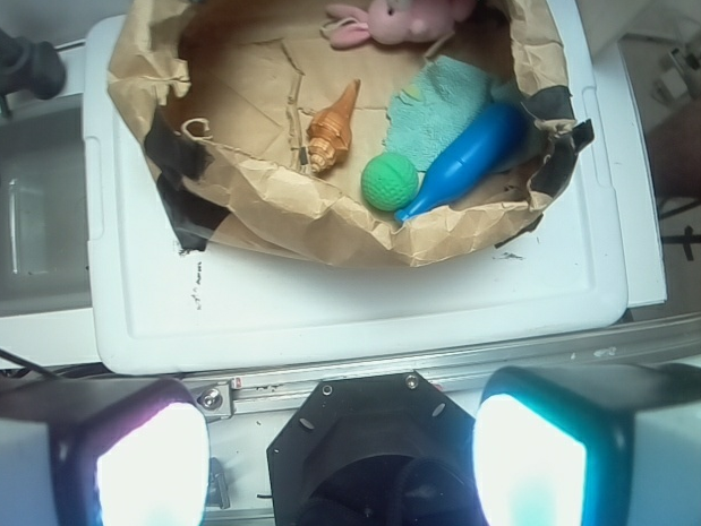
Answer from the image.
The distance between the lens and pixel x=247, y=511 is 26.1 cm.
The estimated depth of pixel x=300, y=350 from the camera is 27.2 cm.
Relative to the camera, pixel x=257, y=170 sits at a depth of 17.8 cm.
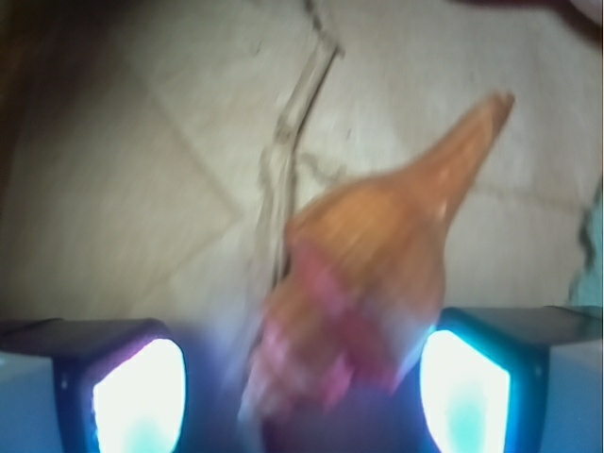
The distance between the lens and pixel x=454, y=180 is 7.0 cm.
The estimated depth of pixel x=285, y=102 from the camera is 7.8 cm.
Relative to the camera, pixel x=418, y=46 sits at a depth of 7.4 cm.
